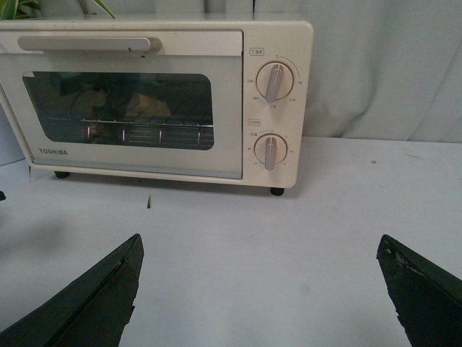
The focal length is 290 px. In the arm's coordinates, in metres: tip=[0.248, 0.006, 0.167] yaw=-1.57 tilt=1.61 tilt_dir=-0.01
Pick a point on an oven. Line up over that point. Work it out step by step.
Oven: at (231, 101)
Going straight down, the gripper lands: below the picture
Gap right in the picture ≈ -0.008 m
Gap up in the picture ≈ 0.222 m
Picture right, in the arm's axes = (cos(yaw), sin(yaw)) = (cos(-1.57), sin(-1.57)) = (0.001, -1.000)
Picture up, in the arm's axes = (-sin(yaw), cos(yaw)) = (1.000, 0.001)
Move = gap right × picture right + gap up × picture up = -0.008 × (0.001, -1.000) + 0.222 × (1.000, 0.001) = (0.222, 0.008) m
Target = tip + move = (0.248, 0.006) + (0.222, 0.008) = (0.470, 0.014) m
Length of the move = √(0.222² + 0.008²) = 0.222 m
Lined up before the move (within 0.02 m)? 0.222 ≥ 0.02, so no
